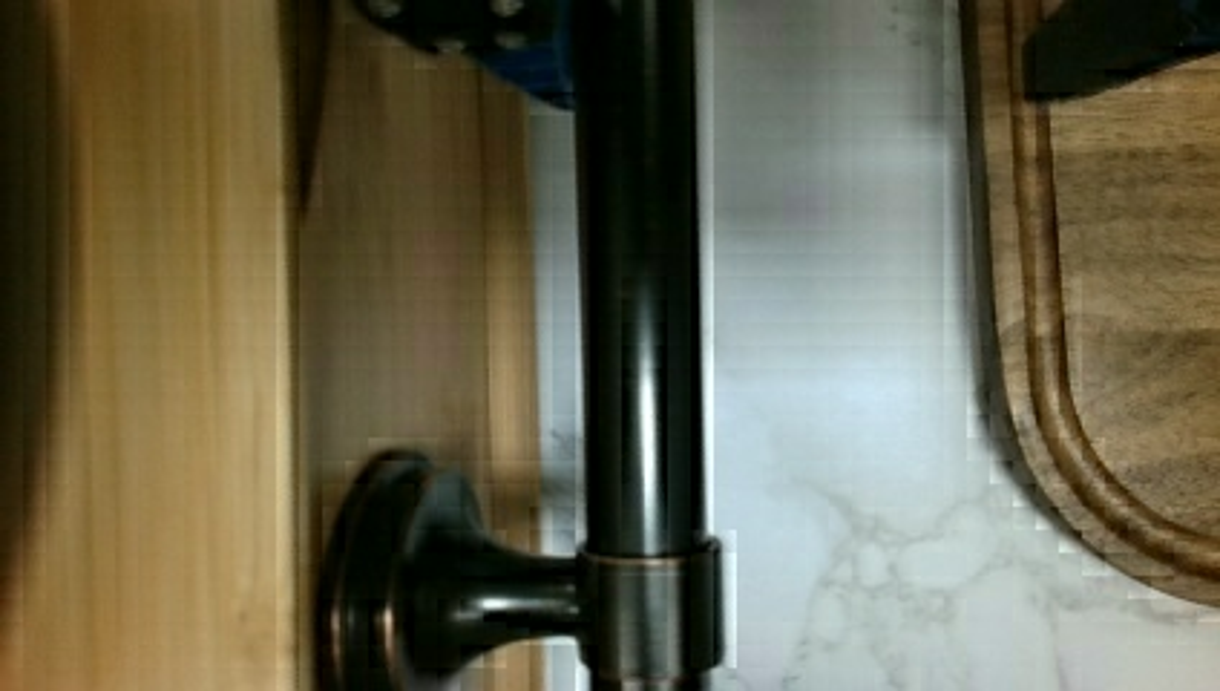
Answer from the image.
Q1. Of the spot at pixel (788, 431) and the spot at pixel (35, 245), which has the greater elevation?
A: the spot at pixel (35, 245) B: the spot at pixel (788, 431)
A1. A

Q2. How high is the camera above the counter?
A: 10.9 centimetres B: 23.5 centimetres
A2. B

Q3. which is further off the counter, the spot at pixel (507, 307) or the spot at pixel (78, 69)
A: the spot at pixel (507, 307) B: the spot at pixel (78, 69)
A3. B

